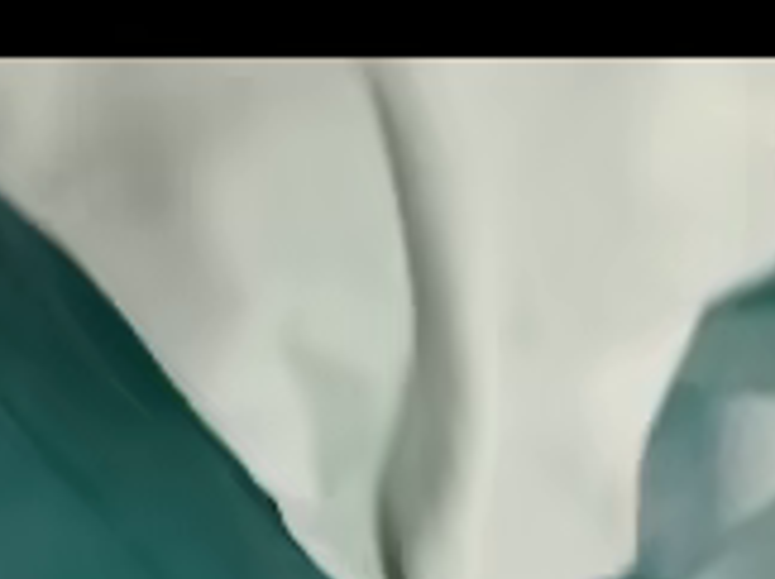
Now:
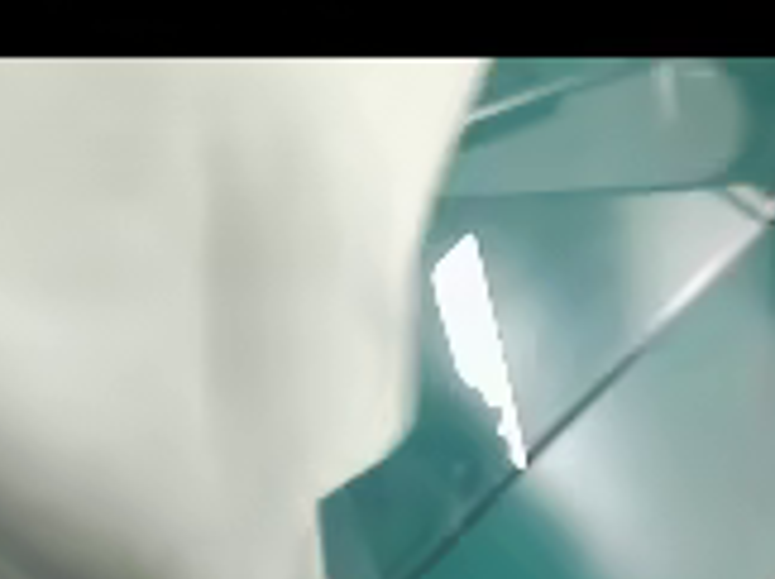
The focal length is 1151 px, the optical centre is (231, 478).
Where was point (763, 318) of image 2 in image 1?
out of view
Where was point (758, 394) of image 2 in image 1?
out of view
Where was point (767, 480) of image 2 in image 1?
out of view
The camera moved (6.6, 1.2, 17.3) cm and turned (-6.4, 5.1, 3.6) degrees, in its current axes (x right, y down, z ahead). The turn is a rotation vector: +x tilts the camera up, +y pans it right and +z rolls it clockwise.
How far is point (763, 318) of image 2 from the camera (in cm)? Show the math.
Match in image 1: out of view, so can't triangulate
Depth ≈ 39.7 cm
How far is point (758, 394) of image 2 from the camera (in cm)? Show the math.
Match in image 1: out of view, so can't triangulate
Depth ≈ 41.4 cm
